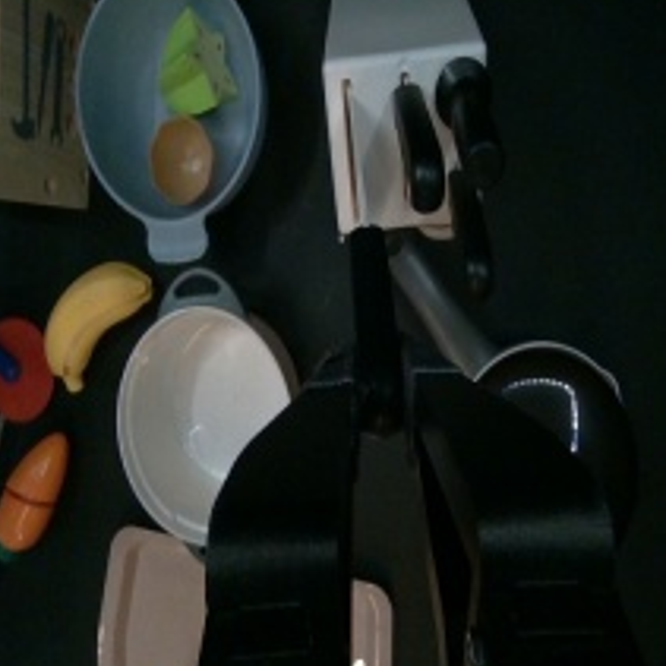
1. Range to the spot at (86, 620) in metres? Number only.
0.423
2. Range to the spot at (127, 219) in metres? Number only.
0.383
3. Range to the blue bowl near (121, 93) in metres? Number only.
0.342
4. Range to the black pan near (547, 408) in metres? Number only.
0.344
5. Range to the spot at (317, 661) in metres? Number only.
0.068
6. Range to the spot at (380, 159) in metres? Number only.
0.225
